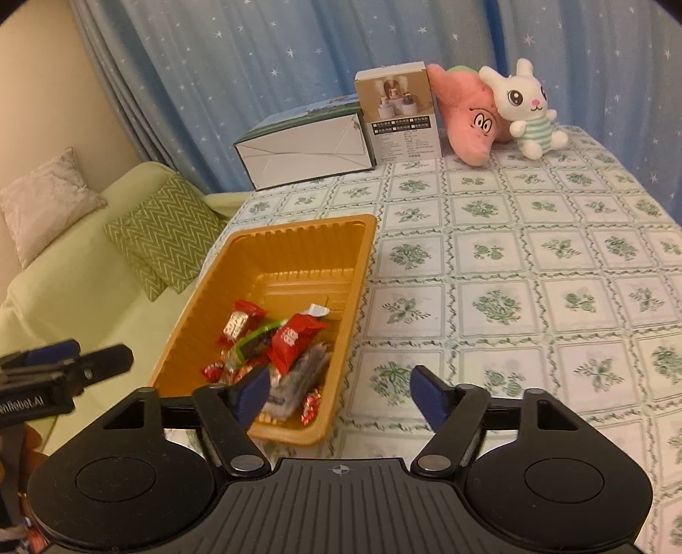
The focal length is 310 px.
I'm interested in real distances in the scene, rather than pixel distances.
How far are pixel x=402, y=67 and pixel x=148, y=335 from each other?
1.117 m
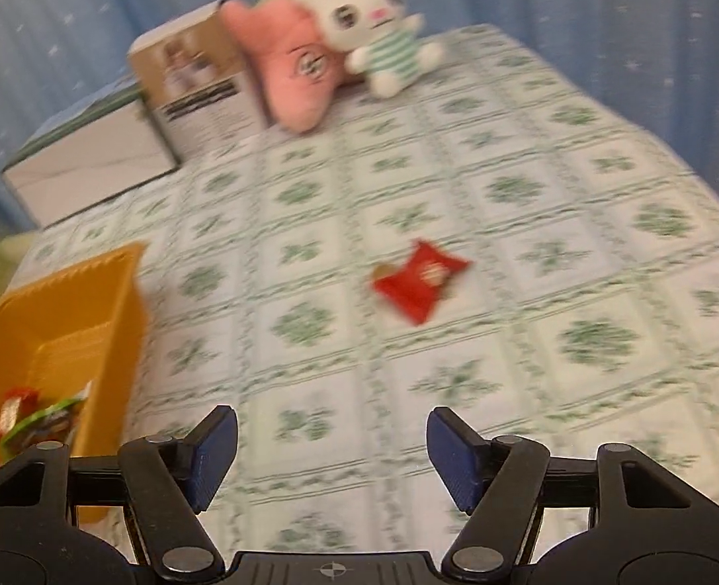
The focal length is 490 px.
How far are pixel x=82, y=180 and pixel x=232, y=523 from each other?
0.575 m
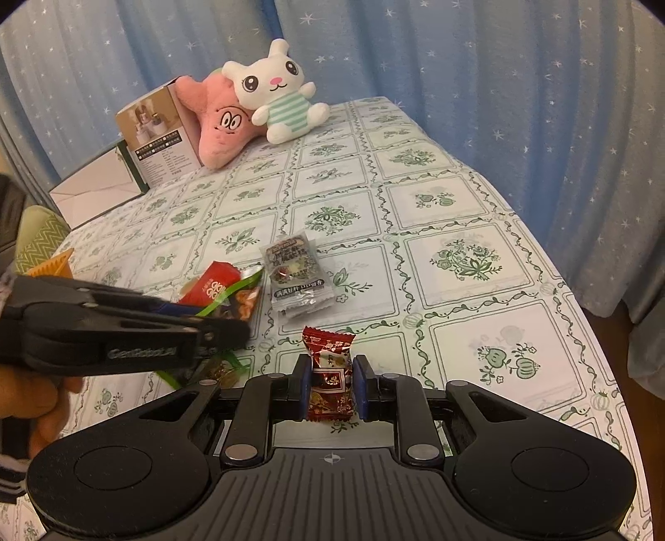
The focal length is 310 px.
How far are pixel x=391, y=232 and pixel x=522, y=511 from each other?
0.245 m
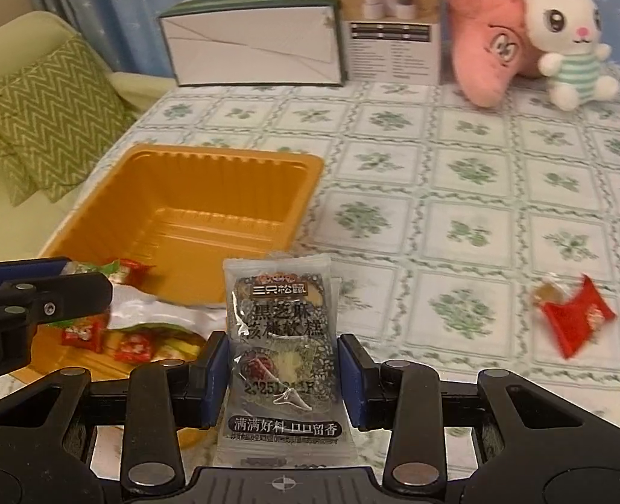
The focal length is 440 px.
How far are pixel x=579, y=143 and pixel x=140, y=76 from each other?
1.170 m
